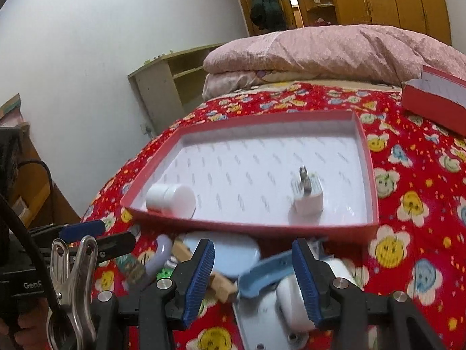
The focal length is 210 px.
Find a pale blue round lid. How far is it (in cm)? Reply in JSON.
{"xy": [227, 251], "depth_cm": 16.9}
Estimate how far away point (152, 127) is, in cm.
147.3
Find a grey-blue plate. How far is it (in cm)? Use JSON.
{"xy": [267, 329], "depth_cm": 12.5}
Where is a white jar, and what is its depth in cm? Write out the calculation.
Position in the image: (171, 198)
Edge pixels: (169, 216), (171, 184)
Size in the image = √((171 − 169)² + (216 − 184)²) = 32 px
Physical size ≈ 3.2 cm
Depth = focal length × physical size ÷ size in the image = 210 × 3.2 ÷ 32 = 21.0 cm
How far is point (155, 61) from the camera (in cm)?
105.0
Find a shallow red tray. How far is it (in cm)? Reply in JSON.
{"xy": [254, 225], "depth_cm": 15.7}
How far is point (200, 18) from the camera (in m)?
1.680
